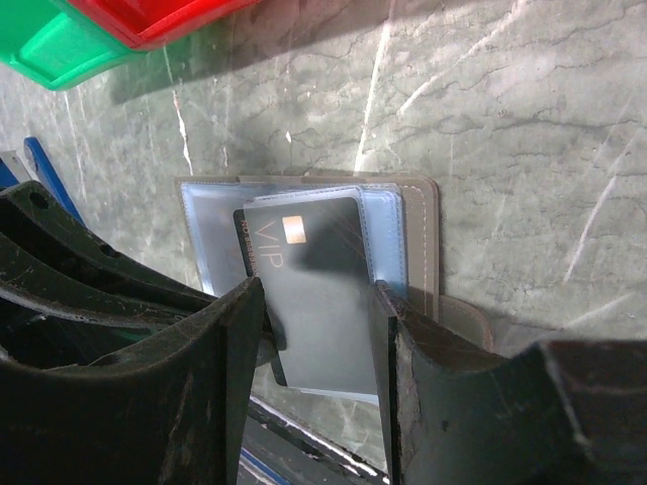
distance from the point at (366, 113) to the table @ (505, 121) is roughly 4.7 centimetres
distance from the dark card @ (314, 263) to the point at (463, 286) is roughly 5.8 centimetres
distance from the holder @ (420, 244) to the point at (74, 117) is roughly 31.5 centimetres
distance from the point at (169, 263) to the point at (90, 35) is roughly 15.7 centimetres
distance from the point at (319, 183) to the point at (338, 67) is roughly 4.4 centimetres
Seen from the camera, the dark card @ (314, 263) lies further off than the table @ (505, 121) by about 5.2 centimetres.
